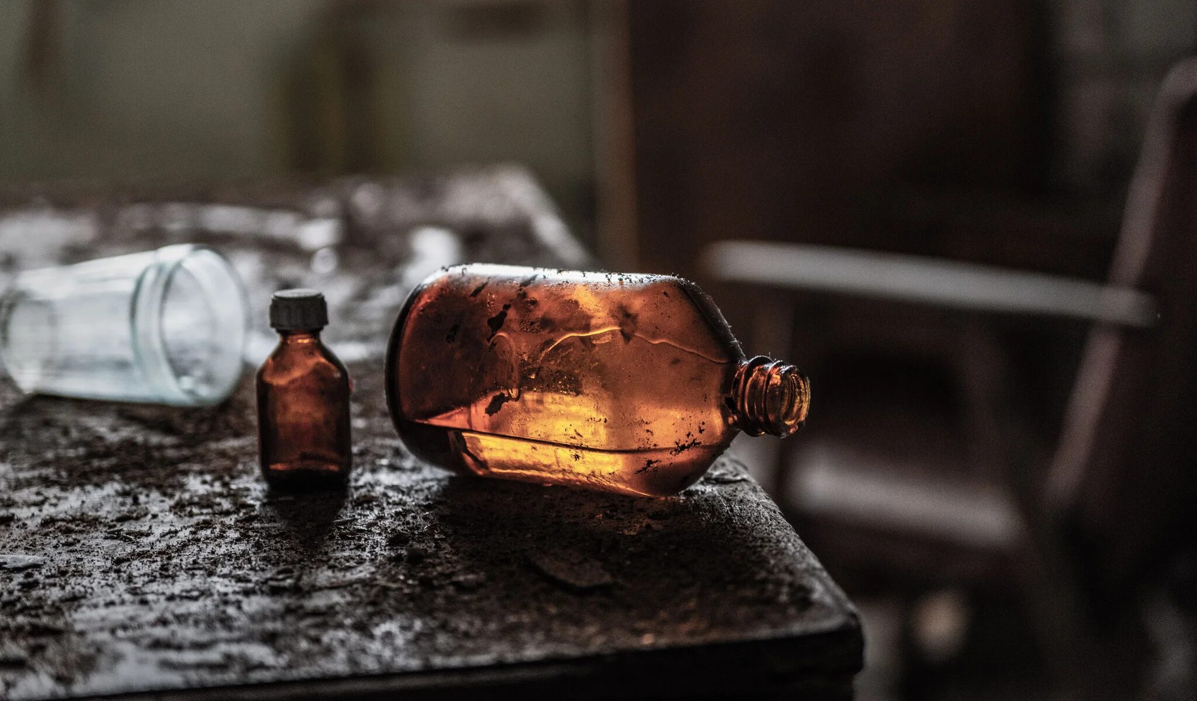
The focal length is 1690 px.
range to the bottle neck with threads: 56.7 cm
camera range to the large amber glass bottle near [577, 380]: 58.4 cm
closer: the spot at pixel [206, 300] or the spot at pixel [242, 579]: The spot at pixel [242, 579]
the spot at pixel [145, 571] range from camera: 57.5 cm
